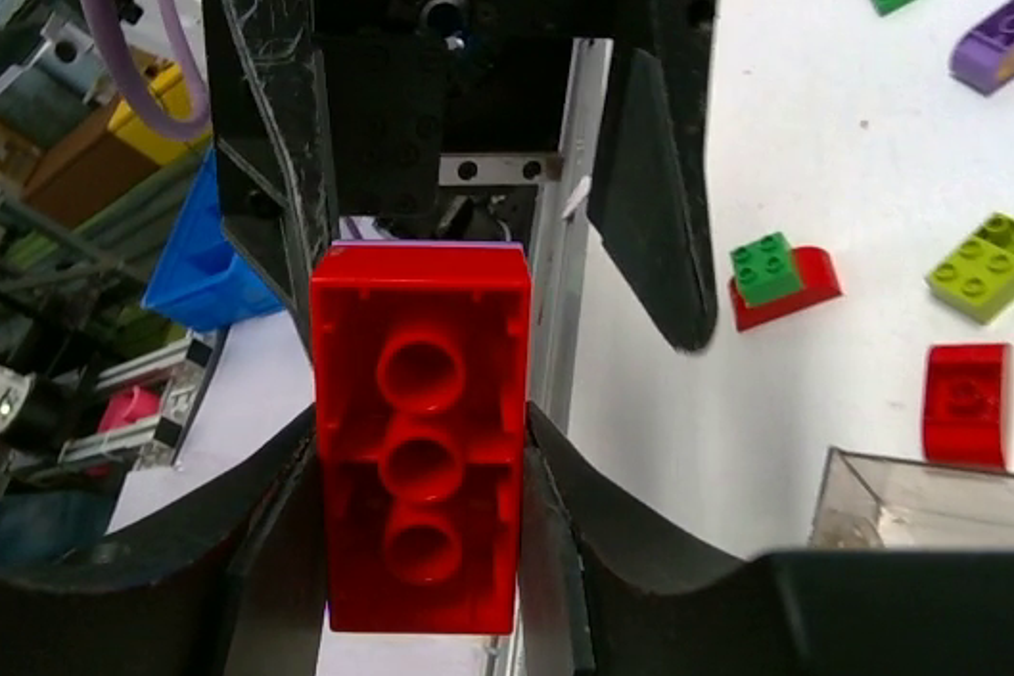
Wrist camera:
| the small dark green lego at 765,274 span across | 3 cm |
| the green brick at 1005,255 distance from lens | 36 cm |
